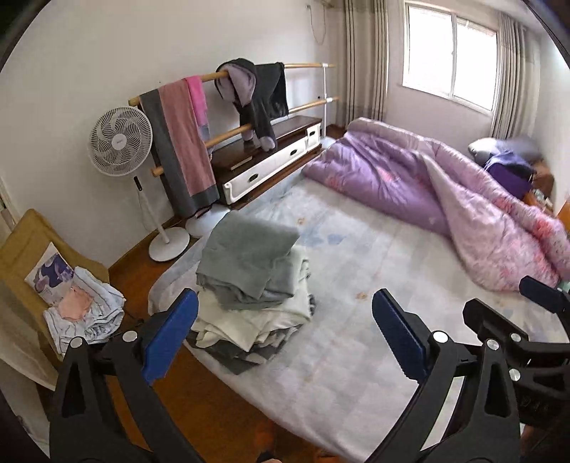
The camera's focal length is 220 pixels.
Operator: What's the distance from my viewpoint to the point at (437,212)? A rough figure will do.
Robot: The camera is 71 centimeters from the point at (437,212).
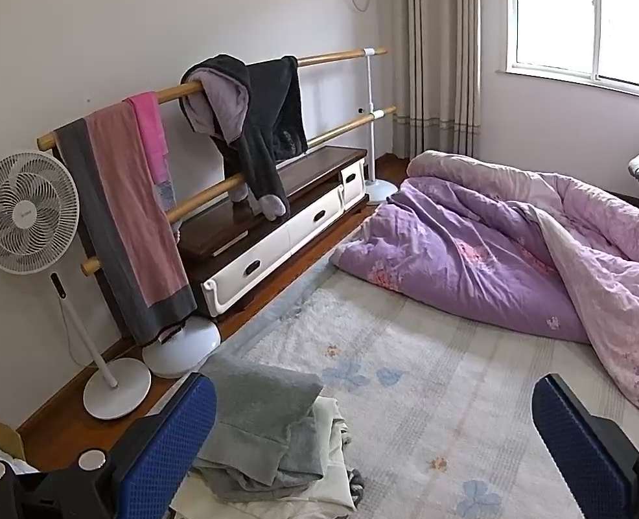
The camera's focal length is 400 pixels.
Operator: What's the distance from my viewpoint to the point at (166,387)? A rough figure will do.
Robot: The camera is 142 centimeters from the point at (166,387).
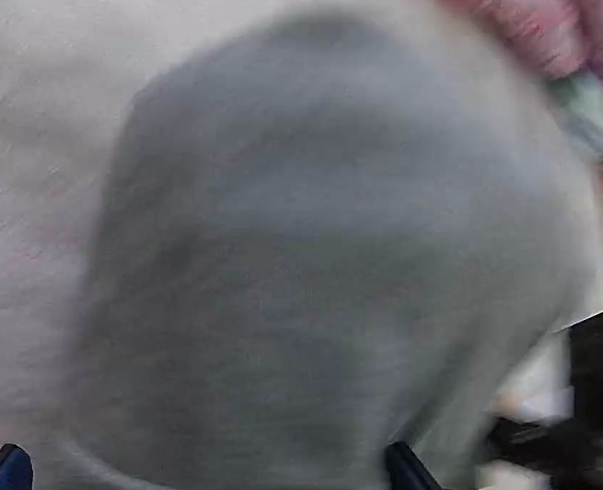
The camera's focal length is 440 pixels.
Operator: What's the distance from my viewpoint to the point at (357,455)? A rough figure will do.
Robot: The camera is 9 centimeters from the point at (357,455).
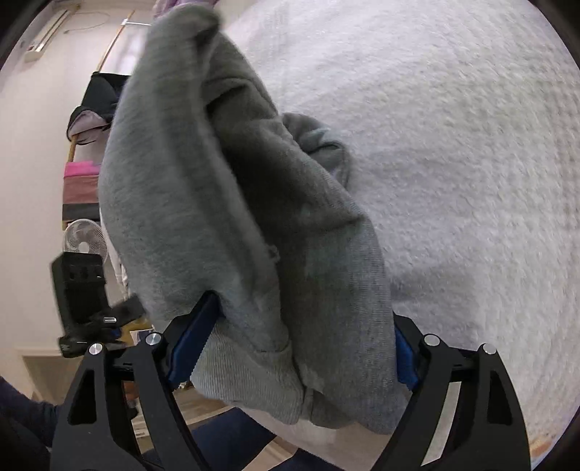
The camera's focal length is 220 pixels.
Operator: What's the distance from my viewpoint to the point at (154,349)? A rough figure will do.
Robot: The camera is 7 centimeters from the point at (154,349).
